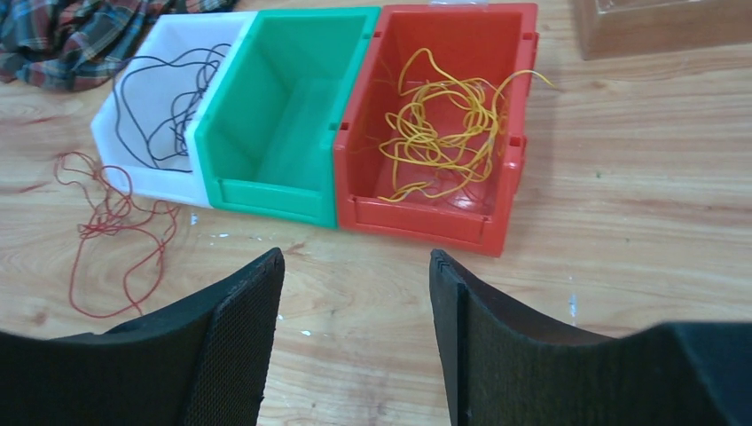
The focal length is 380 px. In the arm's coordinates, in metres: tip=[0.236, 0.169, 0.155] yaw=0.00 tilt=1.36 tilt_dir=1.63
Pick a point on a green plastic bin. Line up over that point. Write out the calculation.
Green plastic bin: pixel (267, 128)
Going straight down, the gripper lands at: (415, 330)
Offset right in the picture ≈ -0.132 m
Offset up in the picture ≈ 0.192 m
Picture right, in the arm's axes = (cos(yaw), sin(yaw)) = (cos(0.00), sin(0.00)) = (1.000, 0.000)
Picture up, in the arm's axes = (-sin(yaw), cos(yaw)) = (0.000, 1.000)
Move = offset right × picture right + offset up × picture up = -0.132 × (1.000, 0.000) + 0.192 × (0.000, 1.000) = (-0.132, 0.192) m
New position = tip + move = (0.236, 0.169) + (-0.132, 0.192) = (0.104, 0.361) m
Length of the move = √((-0.132)² + 0.192²) = 0.233 m
Lined up before the move (within 0.02 m)? 0.233 ≥ 0.02, so no
